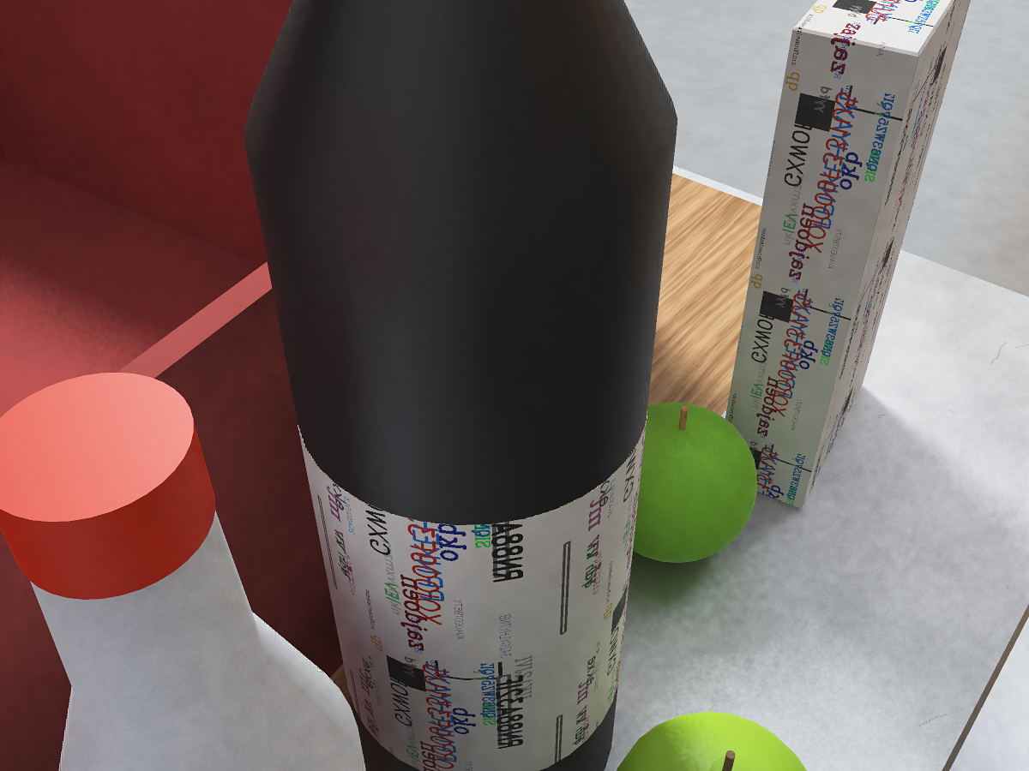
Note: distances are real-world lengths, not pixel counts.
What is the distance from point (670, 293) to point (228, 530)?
1.024ft

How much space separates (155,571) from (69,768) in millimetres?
62

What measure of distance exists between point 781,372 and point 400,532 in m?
0.211

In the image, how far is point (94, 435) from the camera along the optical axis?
158 mm

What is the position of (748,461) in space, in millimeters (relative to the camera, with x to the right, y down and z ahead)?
(87, 28, 409)

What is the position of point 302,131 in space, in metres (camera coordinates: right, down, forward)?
(-0.038, -0.046, 0.198)

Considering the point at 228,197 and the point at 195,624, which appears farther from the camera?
the point at 228,197

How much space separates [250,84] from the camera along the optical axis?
49.7cm

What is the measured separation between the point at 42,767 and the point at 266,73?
0.598ft

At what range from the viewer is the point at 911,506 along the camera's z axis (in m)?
0.454

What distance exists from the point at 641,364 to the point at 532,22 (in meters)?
0.085

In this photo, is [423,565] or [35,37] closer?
[423,565]

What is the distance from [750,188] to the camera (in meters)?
2.394

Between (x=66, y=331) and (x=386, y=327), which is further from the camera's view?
(x=66, y=331)

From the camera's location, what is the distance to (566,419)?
230 mm

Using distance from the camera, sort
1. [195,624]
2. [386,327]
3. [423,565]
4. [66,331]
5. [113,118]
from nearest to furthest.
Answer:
[195,624] → [386,327] → [423,565] → [66,331] → [113,118]

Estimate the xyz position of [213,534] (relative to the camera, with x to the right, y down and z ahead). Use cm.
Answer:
(-4.7, 2.3, 17.1)

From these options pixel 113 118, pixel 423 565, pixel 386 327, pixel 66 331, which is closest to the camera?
pixel 386 327

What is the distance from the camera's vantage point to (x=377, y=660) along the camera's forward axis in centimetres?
29.5

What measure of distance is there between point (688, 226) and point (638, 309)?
0.391 metres

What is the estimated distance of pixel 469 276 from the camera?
199 millimetres

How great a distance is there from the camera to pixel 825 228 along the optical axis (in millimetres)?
368

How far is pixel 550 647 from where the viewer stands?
0.931ft
